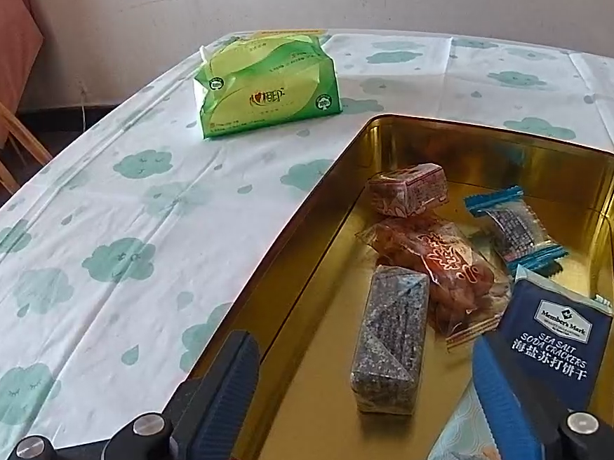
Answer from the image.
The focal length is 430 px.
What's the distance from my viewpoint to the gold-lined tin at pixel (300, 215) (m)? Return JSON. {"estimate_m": 0.220}
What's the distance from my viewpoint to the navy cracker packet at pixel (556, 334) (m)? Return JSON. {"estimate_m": 0.186}
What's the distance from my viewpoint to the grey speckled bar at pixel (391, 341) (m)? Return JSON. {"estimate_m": 0.172}
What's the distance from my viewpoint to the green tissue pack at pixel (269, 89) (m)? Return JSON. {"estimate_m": 0.369}
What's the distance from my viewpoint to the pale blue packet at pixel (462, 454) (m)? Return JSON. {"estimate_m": 0.150}
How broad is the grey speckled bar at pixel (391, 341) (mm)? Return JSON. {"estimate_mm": 27}
